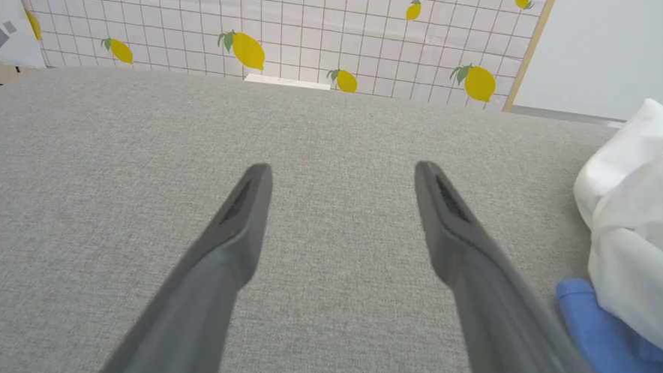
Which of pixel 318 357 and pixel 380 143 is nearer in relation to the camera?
pixel 318 357

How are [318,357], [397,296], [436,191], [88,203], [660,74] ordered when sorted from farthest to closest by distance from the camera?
[660,74]
[88,203]
[397,296]
[318,357]
[436,191]

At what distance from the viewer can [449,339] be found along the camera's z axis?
195mm

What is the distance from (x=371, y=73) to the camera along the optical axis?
894mm

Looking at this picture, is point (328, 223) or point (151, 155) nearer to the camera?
point (328, 223)

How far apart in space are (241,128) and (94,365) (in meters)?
0.204

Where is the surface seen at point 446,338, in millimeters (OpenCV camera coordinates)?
(59, 78, 195)

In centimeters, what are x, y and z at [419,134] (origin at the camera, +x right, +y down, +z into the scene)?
(8.6, -5.1, 35.2)

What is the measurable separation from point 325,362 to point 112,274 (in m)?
0.124

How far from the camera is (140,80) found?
1.302 feet

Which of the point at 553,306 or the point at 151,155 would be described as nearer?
the point at 553,306

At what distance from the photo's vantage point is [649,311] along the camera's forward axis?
179mm

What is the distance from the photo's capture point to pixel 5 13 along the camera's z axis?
0.840 meters

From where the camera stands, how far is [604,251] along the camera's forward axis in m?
0.205

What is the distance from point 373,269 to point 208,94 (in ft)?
0.875

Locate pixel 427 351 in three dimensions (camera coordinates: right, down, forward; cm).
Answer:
(4.8, 8.2, 18.9)

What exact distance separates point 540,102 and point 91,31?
126.7 centimetres

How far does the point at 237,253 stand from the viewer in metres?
0.081

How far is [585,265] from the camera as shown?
24.0cm

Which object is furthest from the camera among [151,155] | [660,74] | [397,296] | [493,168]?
[660,74]

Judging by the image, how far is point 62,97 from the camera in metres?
0.348

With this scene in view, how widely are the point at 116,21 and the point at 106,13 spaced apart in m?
0.029

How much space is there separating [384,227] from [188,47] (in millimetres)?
836
